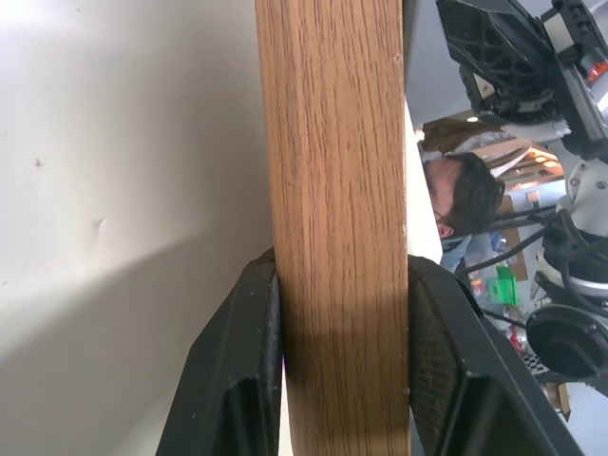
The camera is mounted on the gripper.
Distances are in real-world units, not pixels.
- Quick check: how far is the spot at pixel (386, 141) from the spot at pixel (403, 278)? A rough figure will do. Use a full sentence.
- The actual distance between the spot at pixel (386, 141) and the spot at pixel (403, 278) is close to 3 cm.
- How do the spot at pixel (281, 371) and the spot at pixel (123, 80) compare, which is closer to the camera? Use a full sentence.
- In the depth comparison of the spot at pixel (281, 371) and the spot at pixel (123, 80), the closer one is the spot at pixel (281, 371).
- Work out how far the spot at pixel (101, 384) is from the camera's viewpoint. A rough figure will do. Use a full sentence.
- The z-distance from the camera to the spot at pixel (101, 384) is 8 cm.
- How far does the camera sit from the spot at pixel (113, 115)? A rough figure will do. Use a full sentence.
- Measured from the camera, the spot at pixel (113, 115) is 10 cm away.
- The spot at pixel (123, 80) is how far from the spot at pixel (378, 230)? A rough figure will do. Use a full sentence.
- The actual distance between the spot at pixel (378, 230) and the spot at pixel (123, 80) is close to 8 cm.
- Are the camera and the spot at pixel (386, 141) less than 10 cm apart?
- yes
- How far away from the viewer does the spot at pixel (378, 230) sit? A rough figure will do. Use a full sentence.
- From where the picture was taken, the spot at pixel (378, 230) is about 7 cm away.
